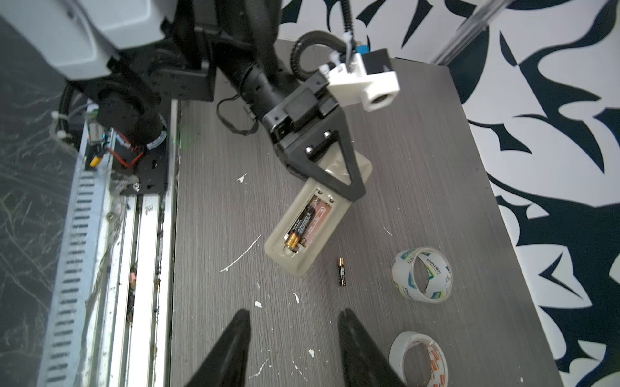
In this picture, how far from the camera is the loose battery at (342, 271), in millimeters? 369
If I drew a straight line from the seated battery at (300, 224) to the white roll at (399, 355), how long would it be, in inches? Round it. 12
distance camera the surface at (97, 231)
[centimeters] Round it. 30
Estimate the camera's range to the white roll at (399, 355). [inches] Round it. 13
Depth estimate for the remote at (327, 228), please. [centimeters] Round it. 21
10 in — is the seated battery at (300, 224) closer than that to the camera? Yes
